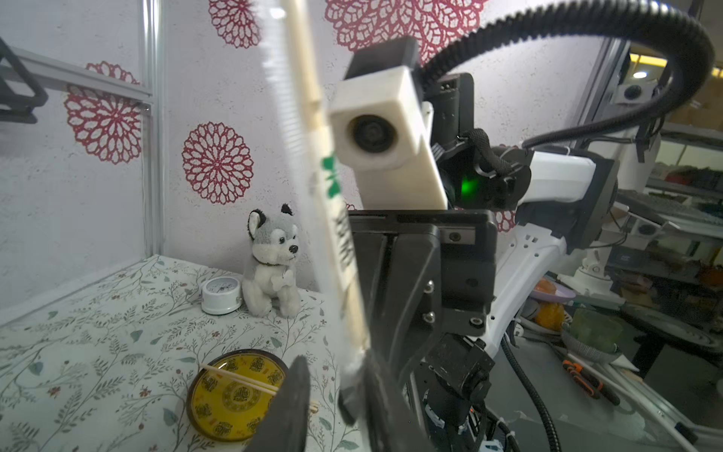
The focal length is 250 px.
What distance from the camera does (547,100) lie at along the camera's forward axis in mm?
575

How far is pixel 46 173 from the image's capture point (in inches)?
18.99

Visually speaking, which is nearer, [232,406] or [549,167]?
[549,167]

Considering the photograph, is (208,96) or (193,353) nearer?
(193,353)

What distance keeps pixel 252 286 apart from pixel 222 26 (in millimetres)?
582

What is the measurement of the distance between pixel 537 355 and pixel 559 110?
53.7cm

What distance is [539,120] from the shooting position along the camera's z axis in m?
0.588

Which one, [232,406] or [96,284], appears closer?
[232,406]

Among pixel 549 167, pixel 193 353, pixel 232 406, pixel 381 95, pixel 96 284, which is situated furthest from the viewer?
pixel 96 284

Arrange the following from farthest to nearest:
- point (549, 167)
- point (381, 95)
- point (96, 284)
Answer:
point (96, 284)
point (549, 167)
point (381, 95)

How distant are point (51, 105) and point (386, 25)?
68.5 cm

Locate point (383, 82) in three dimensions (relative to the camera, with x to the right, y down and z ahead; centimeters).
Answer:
(1.4, -4.8, 9.1)

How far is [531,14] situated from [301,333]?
535 mm

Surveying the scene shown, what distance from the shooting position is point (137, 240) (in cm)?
71.1

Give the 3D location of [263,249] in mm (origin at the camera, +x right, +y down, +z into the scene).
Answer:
(-170, 52, 534)

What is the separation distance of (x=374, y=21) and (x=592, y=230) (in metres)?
0.565

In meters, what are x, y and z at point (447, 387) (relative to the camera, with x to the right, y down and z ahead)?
(0.152, 0.225, 0.372)

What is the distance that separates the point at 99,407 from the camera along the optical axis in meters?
0.326

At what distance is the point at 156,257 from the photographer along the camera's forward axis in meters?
0.660

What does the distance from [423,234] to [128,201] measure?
2.662 feet

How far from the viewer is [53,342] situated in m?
0.392

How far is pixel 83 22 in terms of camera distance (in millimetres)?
488

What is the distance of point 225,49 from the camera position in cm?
62.1
